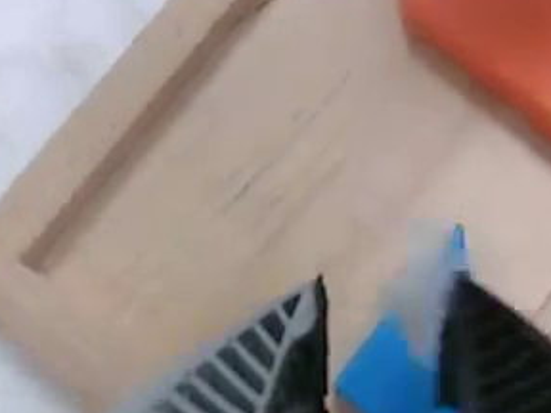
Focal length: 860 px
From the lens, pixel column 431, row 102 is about 15.8 cm away.
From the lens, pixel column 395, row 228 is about 15.5 cm away.
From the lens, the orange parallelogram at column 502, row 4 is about 15.0 cm away.
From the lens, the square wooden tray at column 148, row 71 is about 16.1 cm away.
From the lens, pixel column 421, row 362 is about 14.8 cm away.
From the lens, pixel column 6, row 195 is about 16.2 cm away.
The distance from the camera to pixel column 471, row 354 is 11.2 cm.
